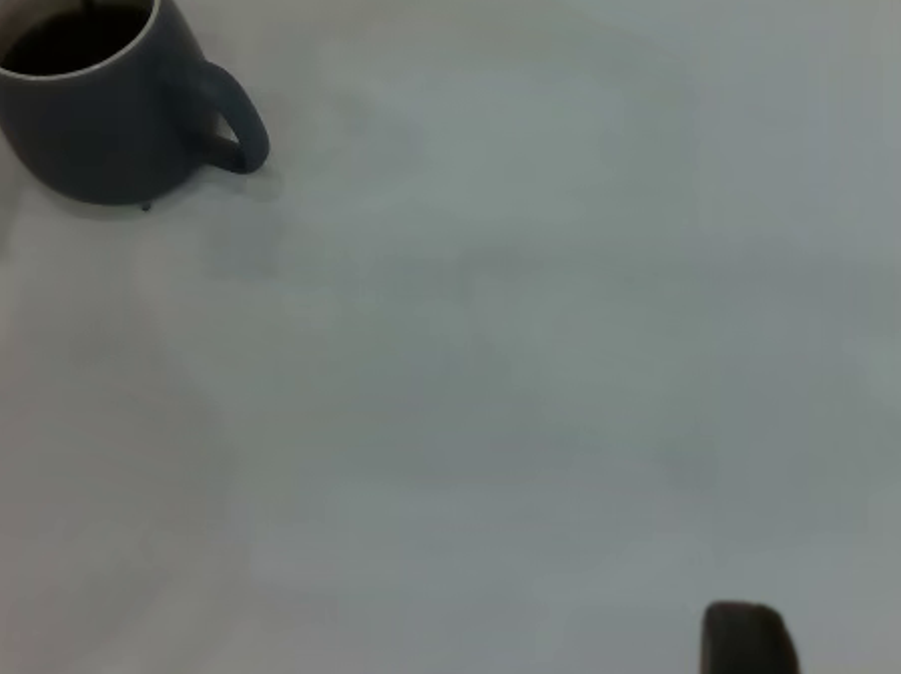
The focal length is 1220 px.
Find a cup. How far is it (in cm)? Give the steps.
Pixel: (117, 131)
Opposite edges: (17, 152), (185, 22)
Size in pixels = √((185 - 17)² + (152 - 22)²) = 212 px
Physical size ≈ 9.6 cm
Distance from the camera = focal length × physical size / size in pixels = 1220 × 9.6 / 212 = 55.2 cm
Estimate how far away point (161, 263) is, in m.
0.559
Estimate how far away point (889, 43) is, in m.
0.629
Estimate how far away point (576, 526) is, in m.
0.496
